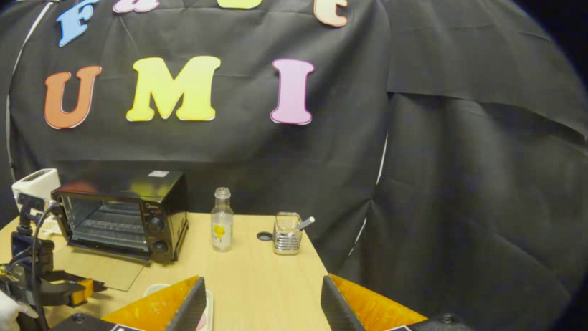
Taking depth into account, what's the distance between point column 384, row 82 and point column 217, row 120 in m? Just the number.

0.730

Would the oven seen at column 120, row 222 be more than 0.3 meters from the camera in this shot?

Yep

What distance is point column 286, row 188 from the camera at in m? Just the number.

0.875

